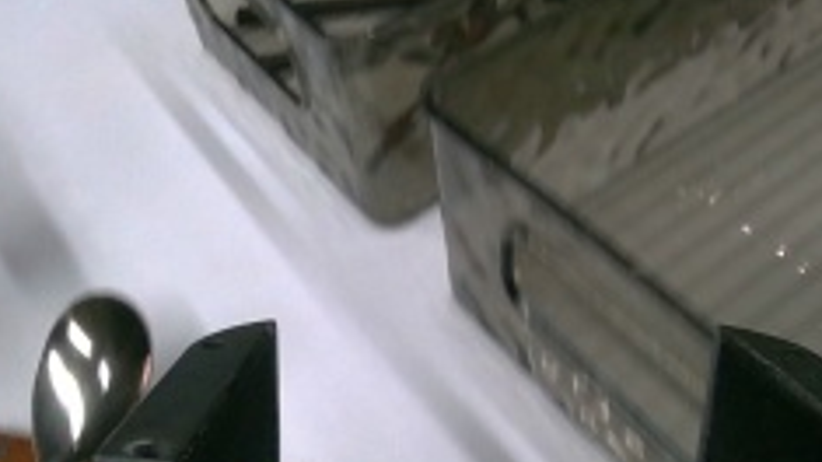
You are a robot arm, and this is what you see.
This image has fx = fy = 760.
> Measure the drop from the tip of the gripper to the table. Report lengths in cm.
The drop is 9.6 centimeters.
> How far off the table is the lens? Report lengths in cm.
The camera is at 19.2 centimeters.
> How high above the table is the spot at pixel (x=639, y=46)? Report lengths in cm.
It's 4.8 centimeters up.
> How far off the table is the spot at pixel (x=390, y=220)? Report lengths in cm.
It's 0.0 centimeters up.
